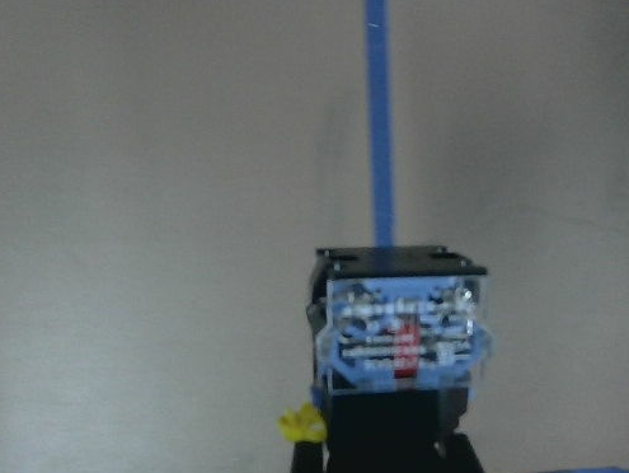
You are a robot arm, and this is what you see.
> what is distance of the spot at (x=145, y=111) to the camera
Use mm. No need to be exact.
257
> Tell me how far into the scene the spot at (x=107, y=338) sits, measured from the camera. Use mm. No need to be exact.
267
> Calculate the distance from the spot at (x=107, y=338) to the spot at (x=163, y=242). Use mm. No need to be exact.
51
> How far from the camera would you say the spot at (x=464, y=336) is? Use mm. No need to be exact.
132
